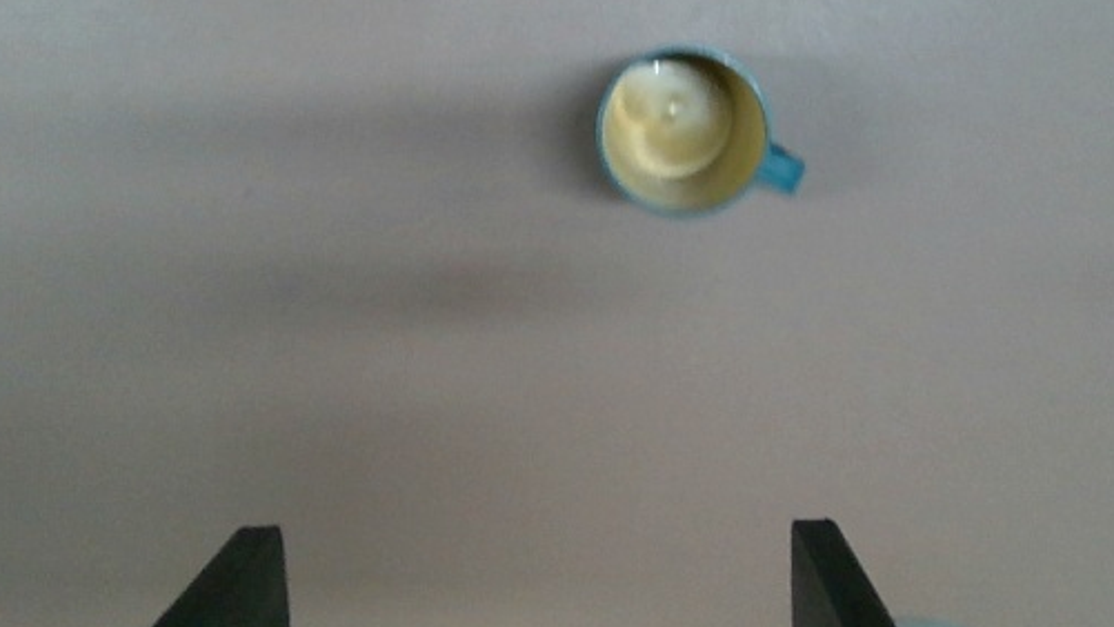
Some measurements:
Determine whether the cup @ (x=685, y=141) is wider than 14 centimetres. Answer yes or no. no
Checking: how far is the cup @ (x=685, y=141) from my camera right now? 0.492 metres.
